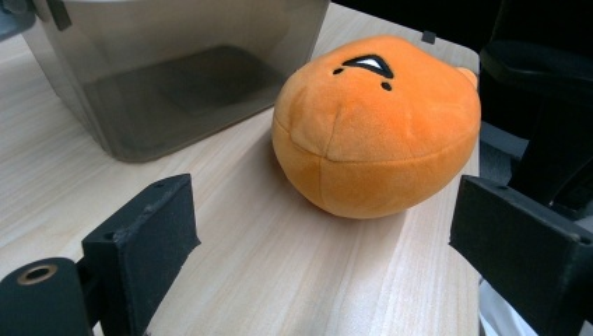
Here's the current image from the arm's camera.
Prompt: How far from the camera would you say the plush located at (376, 126) is?
Response: 0.146 meters.

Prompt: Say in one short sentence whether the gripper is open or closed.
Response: The gripper is open.

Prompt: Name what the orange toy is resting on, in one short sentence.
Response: The orange toy is resting on a light wood-grain tabletop.

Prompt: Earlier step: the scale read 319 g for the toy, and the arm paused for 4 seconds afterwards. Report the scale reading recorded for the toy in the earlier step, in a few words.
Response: 319 g

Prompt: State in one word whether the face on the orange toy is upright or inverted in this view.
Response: Inverted

